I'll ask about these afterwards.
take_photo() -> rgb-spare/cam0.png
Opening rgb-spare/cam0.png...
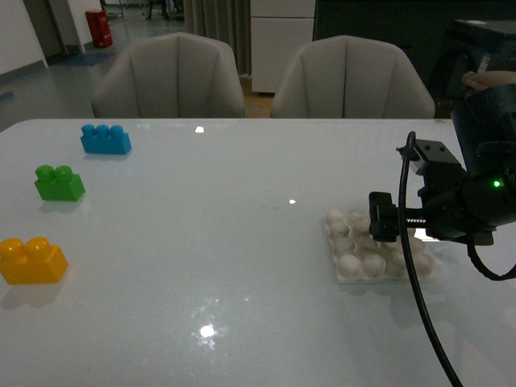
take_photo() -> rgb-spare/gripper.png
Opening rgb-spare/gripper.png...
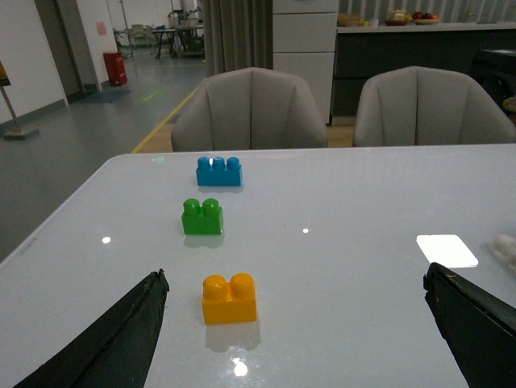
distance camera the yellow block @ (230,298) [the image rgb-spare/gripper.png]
About 37.4 cm.
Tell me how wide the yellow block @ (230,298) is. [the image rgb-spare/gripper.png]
About 6.2 cm.
